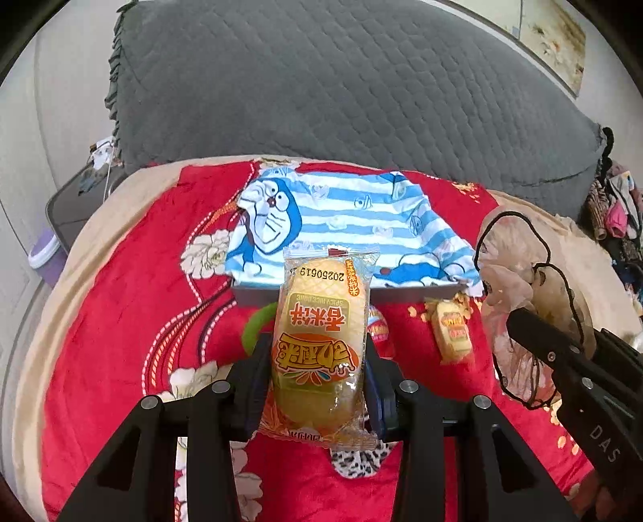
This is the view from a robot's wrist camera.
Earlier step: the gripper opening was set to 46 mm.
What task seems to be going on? The gripper seems to be picking up or placing a packaged snack above a bed.
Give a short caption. Gripper with a packaged snack over red bedding
The rice cake packet at pixel (320, 349) from the grey tray at pixel (257, 295), distance, in millimeters? A rough figure will do. 199 mm.
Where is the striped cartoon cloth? It is lying on a grey box or tray on the red bedding.
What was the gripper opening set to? The gripper opening was set to 46 mm.
